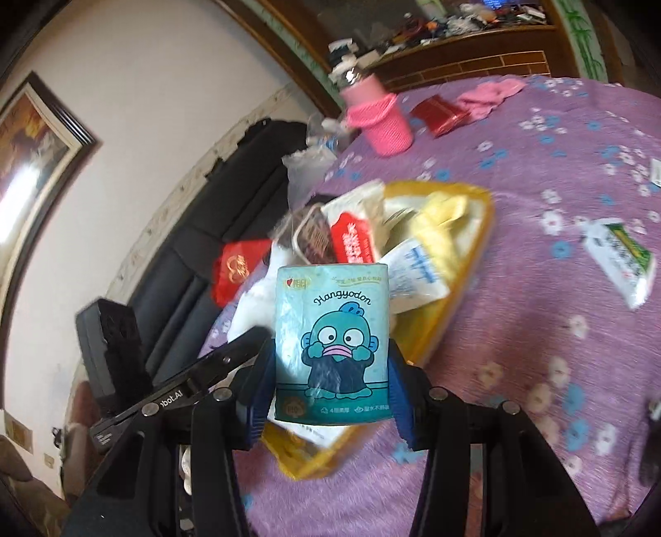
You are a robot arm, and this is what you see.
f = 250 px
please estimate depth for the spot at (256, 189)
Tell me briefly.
Estimated at 46.5 in.
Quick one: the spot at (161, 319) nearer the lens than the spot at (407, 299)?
No.
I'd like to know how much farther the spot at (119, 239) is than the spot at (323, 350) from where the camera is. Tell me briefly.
The gap is 35.3 in.
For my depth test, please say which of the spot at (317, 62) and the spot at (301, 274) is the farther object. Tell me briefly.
The spot at (317, 62), it's more distant.
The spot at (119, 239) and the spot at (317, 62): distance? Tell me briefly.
I'd say 57.2 in.
